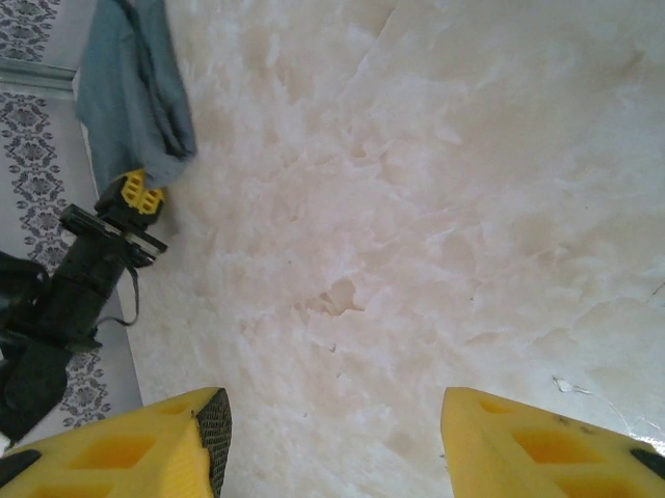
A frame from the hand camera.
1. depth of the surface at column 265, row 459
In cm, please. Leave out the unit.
42.9
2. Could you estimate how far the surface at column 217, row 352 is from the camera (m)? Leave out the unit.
0.467
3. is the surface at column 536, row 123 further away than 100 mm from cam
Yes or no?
Yes
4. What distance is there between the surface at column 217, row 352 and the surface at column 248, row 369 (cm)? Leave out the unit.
6.3
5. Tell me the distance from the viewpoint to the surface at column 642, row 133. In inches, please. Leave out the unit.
6.8
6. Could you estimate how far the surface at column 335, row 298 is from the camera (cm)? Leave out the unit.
32.0
